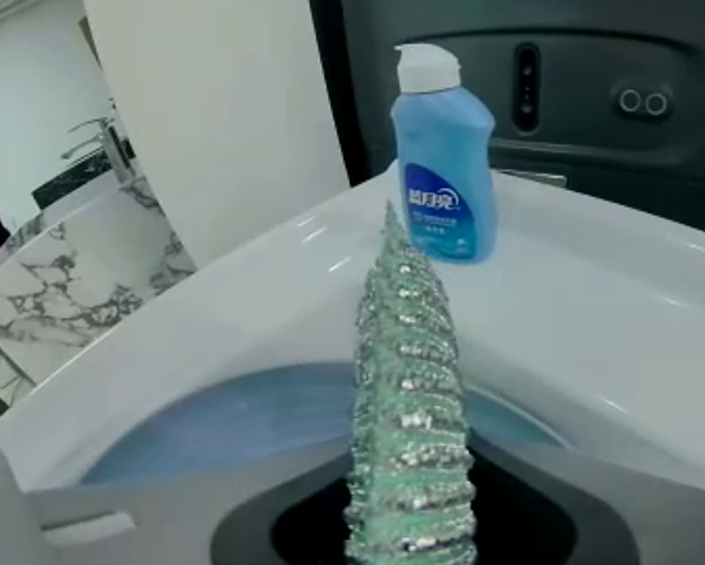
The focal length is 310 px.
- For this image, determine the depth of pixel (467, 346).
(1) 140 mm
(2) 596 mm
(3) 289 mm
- (1)
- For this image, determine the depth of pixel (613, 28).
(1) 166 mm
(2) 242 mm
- (1)
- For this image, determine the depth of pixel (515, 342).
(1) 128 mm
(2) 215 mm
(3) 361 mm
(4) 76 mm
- (1)
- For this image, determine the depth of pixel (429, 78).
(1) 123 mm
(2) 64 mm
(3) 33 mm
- (1)
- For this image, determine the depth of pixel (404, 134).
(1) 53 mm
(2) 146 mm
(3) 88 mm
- (2)
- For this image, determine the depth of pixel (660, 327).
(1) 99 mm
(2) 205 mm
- (1)
